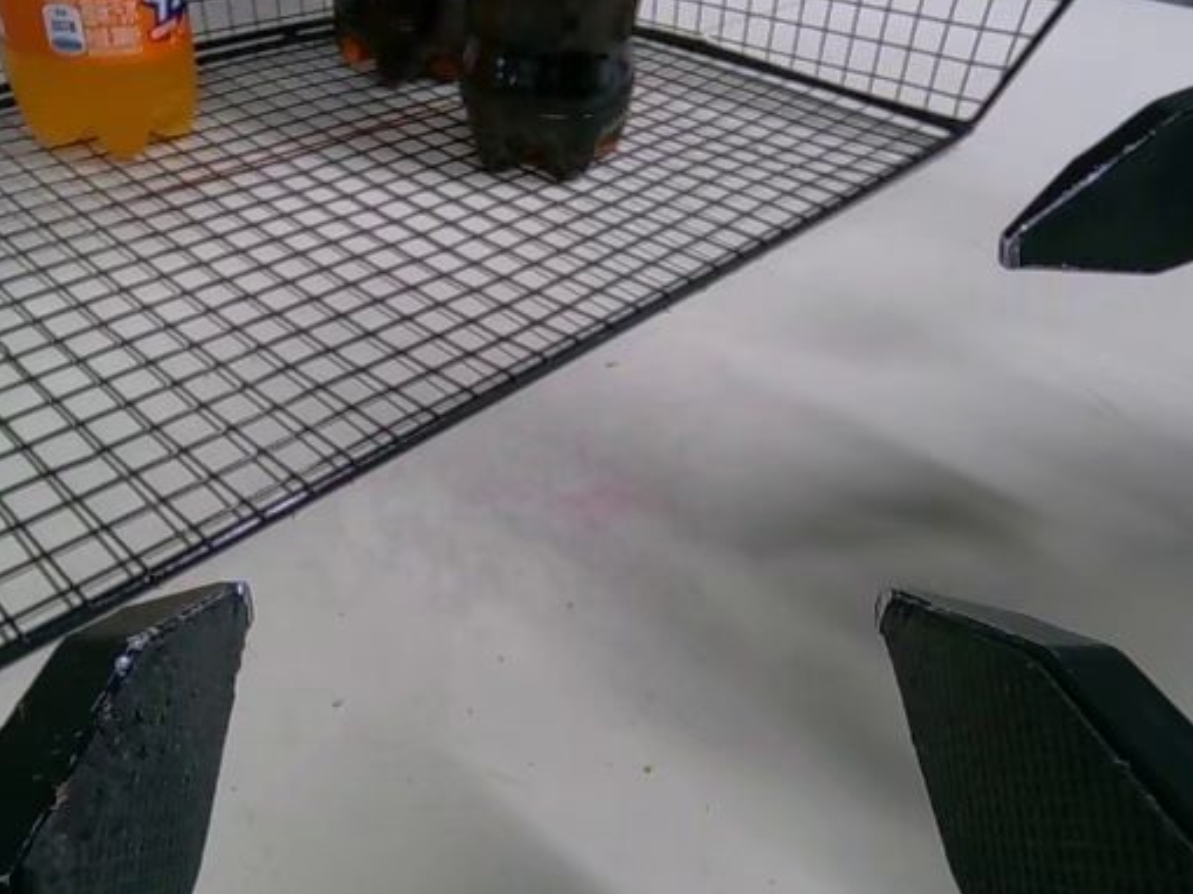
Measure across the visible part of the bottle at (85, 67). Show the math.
Real size ≈ 5.8 cm
Endpoints: (5, 67), (195, 67)
Apparent size = 195 − 5 = 190 px
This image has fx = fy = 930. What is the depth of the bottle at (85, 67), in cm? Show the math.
Distance = focal length × real size ÷ apparent size = 930 × 5.8 ÷ 190 = 28.4 cm
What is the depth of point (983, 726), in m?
0.082
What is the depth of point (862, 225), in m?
0.303
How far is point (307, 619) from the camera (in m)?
0.173
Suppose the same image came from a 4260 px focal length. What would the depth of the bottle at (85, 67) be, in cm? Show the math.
Distance = focal length × real size ÷ apparent size = 4260 × 5.8 ÷ 190 = 130.0 cm
